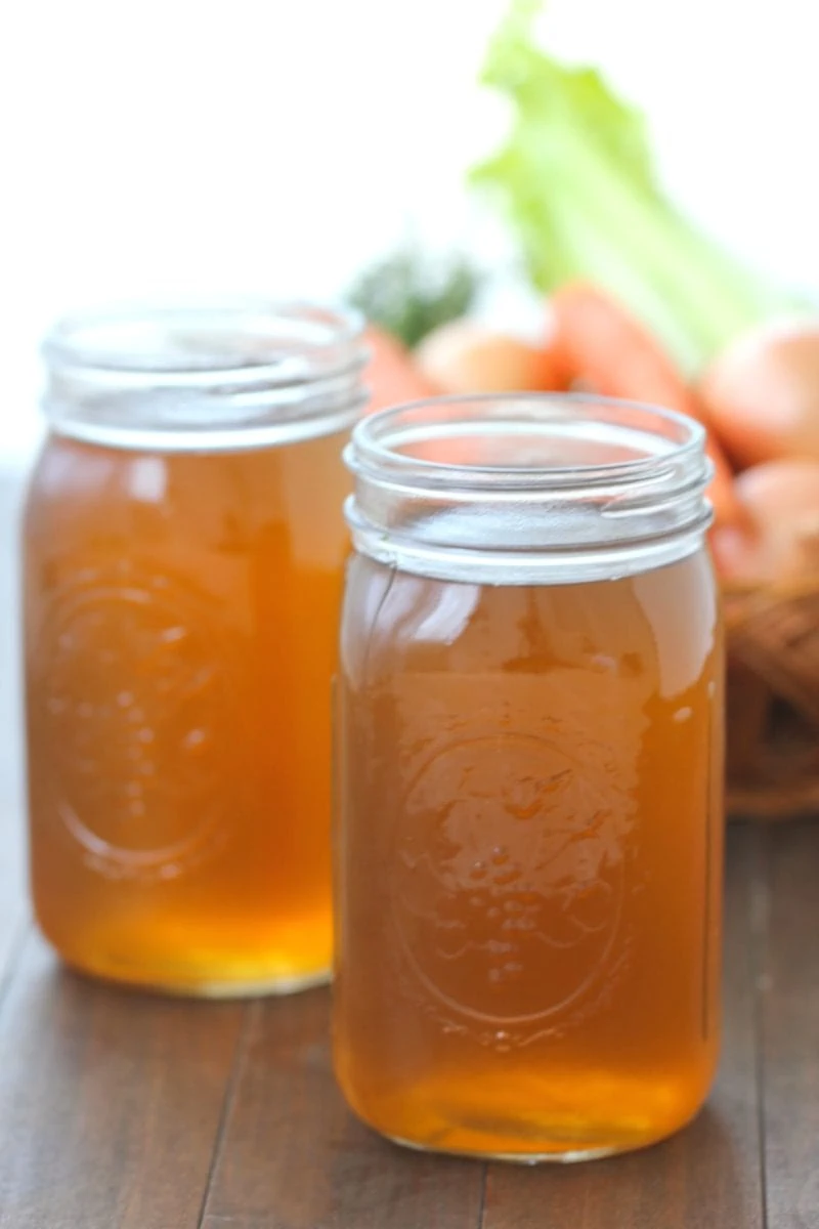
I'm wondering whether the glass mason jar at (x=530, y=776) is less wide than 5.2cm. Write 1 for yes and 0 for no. 0
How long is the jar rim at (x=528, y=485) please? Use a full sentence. Judging from the image, the jar rim at (x=528, y=485) is about 8.3cm long.
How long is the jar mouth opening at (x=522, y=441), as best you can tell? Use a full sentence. In the real world, the longest dimension of the jar mouth opening at (x=522, y=441) is about 9.1cm.
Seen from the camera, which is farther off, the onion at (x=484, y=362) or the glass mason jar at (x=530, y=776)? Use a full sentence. Depth comparison of the onion at (x=484, y=362) and the glass mason jar at (x=530, y=776): the farther is the onion.
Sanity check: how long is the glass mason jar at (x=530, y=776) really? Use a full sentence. A ruler laid along the glass mason jar at (x=530, y=776) would read about 18.1cm.
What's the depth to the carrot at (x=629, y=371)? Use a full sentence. The carrot at (x=629, y=371) lies at roughly 98.7cm from the camera.
